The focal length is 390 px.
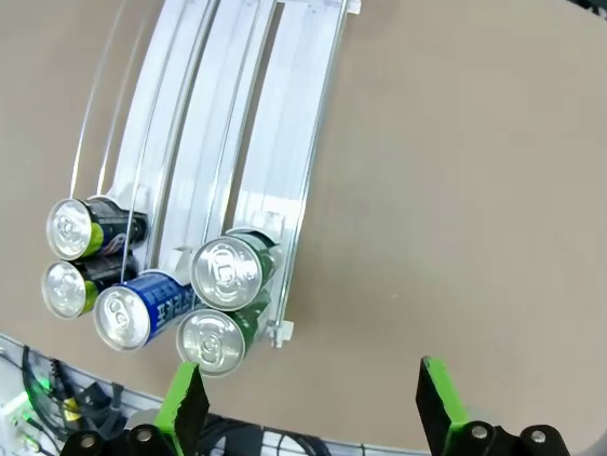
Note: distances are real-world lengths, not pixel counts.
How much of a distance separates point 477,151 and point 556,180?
0.105 m

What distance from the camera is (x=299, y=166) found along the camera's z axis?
397 millimetres

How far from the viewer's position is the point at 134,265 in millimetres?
402

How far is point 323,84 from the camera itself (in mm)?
393

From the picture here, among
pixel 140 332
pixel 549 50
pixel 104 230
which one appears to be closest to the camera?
pixel 140 332

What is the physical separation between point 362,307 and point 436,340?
0.300 feet

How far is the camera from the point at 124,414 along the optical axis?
57.4 cm

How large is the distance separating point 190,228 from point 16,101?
0.339m

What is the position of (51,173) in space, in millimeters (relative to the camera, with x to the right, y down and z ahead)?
(-320, -72, 425)

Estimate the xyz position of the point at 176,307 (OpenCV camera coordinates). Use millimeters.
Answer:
(-111, 68, 325)

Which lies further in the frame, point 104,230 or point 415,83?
point 415,83

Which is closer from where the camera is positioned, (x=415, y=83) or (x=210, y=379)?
(x=415, y=83)

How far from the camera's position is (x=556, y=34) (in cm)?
37.3

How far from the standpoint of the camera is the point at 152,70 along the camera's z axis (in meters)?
0.403

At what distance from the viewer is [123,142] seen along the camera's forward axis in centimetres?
40.6

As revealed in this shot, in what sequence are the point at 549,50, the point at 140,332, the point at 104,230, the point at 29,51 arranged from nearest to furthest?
1. the point at 140,332
2. the point at 104,230
3. the point at 549,50
4. the point at 29,51

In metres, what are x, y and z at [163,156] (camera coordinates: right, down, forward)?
(-0.151, -0.078, 0.402)

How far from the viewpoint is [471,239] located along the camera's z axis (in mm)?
390

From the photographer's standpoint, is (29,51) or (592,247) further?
(29,51)

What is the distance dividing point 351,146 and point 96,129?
300mm

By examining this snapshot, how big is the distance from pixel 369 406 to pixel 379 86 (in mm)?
349

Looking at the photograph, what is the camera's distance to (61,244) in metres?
0.292

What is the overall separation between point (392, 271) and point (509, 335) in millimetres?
159
